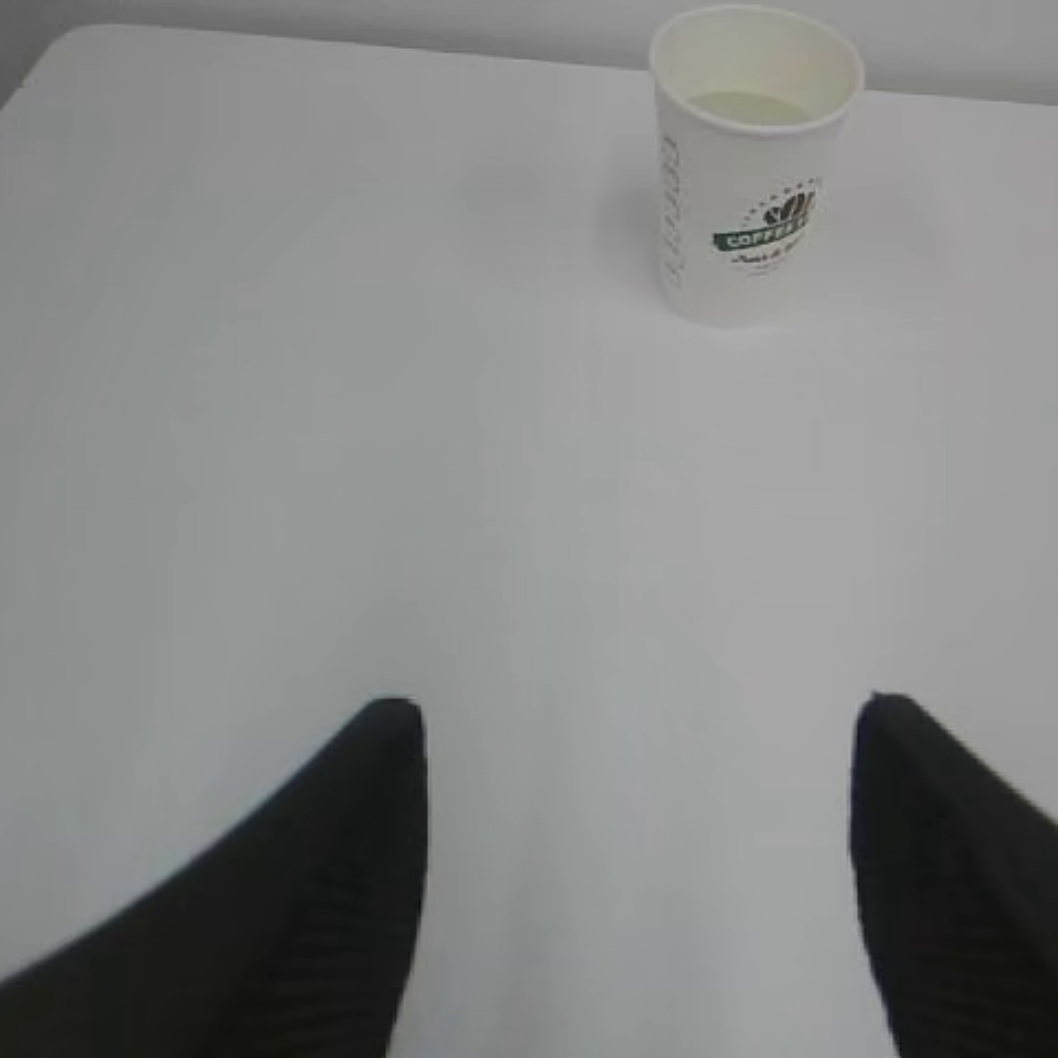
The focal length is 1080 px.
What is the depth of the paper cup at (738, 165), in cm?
43.9
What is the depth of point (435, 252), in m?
0.526
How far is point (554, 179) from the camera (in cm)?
56.7
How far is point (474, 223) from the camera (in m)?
0.542
